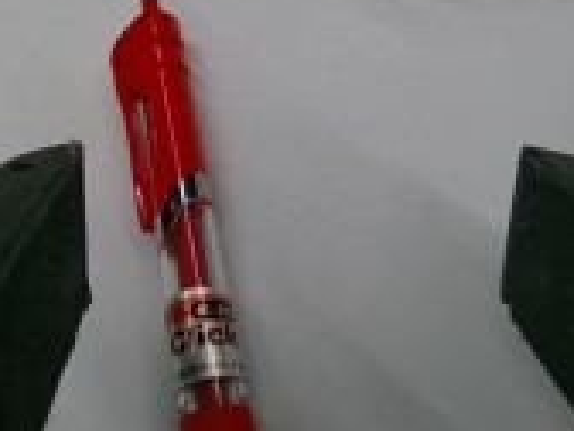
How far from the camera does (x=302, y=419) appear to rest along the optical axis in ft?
0.414

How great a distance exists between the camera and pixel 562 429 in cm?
12.6

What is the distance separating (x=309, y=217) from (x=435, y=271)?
25 mm

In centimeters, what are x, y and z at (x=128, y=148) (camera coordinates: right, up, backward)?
(-3.3, 1.4, -15.1)

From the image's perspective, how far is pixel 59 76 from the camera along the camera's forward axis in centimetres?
16.1

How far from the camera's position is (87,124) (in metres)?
0.154

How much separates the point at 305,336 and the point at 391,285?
18mm

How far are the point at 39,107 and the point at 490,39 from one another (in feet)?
0.329

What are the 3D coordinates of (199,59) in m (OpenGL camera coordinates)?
(-0.020, 0.035, -0.163)

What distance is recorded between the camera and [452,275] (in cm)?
13.9

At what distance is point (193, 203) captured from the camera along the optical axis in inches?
5.29

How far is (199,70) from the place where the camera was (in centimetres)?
16.1

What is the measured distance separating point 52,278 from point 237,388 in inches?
1.78

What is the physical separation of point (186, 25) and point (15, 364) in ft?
0.367

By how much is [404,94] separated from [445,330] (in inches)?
2.02

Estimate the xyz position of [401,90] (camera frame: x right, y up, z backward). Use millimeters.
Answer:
(24, 27, -158)

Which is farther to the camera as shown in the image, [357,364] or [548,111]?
[548,111]

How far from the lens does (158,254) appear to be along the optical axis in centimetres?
14.0

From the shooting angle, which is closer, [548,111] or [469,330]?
[469,330]

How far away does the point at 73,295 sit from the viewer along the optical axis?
0.293ft
